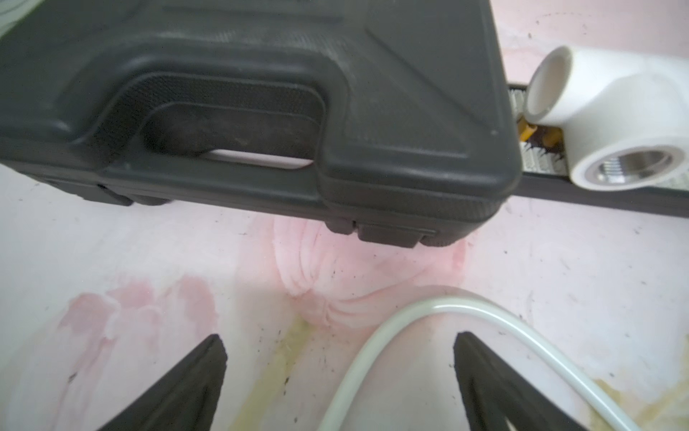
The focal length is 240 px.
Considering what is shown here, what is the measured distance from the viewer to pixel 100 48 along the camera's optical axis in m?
0.10

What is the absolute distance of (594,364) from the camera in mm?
106

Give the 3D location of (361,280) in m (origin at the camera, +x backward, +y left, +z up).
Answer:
(-0.123, -0.011, -0.034)

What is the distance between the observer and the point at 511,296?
11.8cm

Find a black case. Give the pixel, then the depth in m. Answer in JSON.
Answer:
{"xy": [261, 92], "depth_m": 0.104}

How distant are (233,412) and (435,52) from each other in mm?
159

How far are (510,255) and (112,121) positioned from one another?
0.19 meters

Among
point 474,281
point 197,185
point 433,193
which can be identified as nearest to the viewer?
point 433,193

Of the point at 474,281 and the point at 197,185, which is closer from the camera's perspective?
the point at 197,185

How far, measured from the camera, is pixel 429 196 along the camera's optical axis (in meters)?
0.08

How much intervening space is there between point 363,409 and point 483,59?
0.14 meters

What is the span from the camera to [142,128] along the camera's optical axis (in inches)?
4.27

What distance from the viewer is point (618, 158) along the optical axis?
107 millimetres

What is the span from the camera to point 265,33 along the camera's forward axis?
0.329ft

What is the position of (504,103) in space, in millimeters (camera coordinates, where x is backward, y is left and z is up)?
(-83, -57, 35)

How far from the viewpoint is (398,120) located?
80mm

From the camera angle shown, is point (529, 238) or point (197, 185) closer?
point (197, 185)

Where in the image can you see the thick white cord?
(446, 304)

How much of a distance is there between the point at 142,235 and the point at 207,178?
0.07m
